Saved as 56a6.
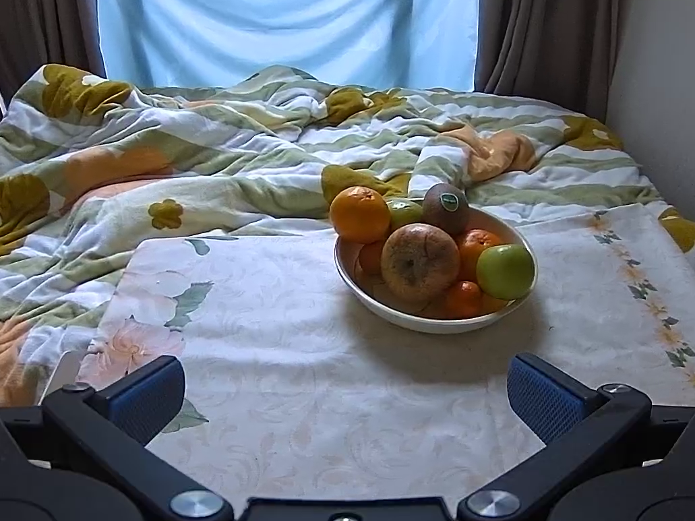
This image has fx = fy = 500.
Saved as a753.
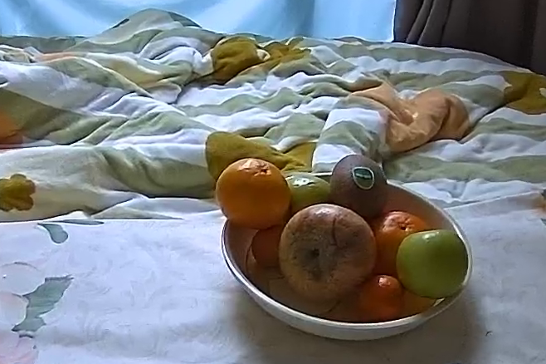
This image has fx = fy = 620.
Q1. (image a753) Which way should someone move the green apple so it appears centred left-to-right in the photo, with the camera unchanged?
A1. left

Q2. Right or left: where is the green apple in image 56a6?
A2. right

